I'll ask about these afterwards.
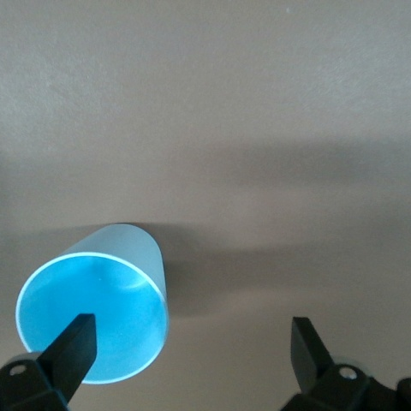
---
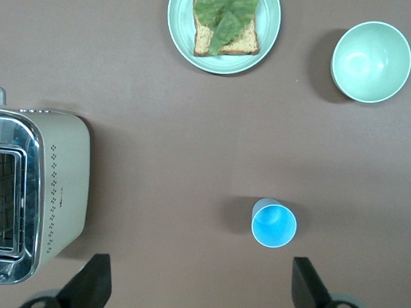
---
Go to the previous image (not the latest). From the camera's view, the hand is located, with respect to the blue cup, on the right.
